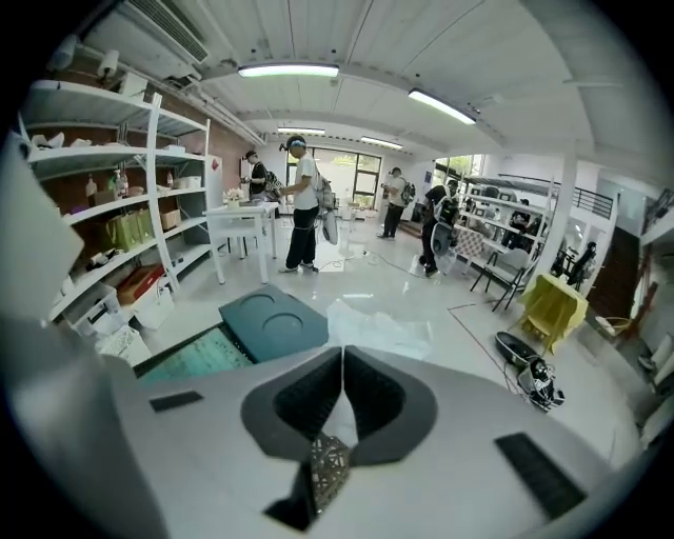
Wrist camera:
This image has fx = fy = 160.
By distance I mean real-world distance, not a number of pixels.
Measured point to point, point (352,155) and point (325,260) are 4.38m apart.
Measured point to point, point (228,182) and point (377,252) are 3.95m apart.
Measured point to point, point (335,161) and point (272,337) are 5.80m apart.
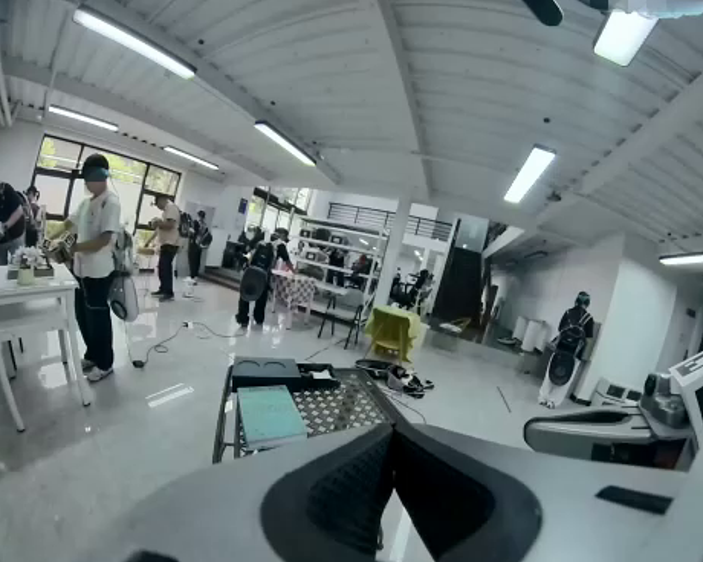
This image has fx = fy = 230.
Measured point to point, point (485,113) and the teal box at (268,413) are 2.77m apart.
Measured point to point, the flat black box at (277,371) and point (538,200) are 4.09m apart.
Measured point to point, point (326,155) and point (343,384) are 3.96m apart.
